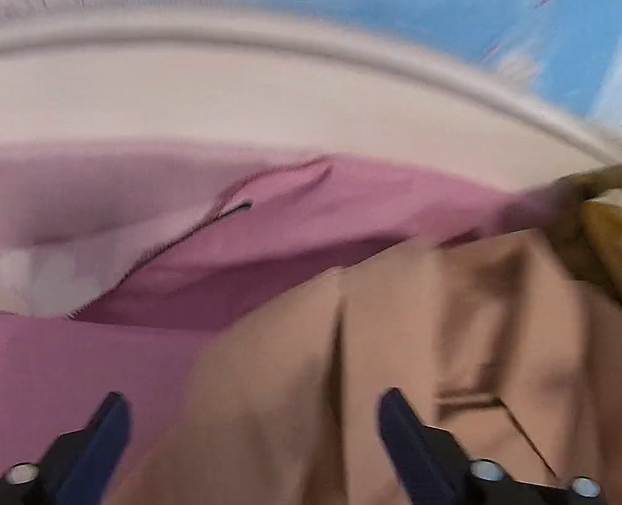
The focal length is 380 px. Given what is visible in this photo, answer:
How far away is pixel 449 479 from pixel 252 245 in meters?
0.196

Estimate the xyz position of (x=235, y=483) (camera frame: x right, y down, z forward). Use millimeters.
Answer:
(-31, 103, 146)

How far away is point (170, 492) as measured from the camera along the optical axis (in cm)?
14.0

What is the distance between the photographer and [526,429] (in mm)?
209

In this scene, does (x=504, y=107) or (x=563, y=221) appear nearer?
(x=504, y=107)

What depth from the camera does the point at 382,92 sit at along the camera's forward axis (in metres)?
0.204

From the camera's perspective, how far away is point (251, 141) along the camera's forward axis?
220 millimetres

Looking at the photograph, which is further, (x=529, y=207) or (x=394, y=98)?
(x=529, y=207)

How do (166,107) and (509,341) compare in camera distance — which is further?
(509,341)

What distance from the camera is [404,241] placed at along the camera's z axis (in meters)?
0.264

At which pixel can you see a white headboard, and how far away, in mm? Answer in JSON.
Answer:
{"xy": [190, 81], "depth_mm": 183}

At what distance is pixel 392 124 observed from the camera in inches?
8.74

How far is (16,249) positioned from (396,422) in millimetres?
288

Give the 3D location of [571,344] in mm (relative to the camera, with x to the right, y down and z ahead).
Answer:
(209, 63, 242)

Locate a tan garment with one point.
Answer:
(315, 453)

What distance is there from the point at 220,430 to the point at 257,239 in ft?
0.406

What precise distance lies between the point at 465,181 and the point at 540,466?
0.689ft

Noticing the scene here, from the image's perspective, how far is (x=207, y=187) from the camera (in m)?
0.233

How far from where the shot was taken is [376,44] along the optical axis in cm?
18.0
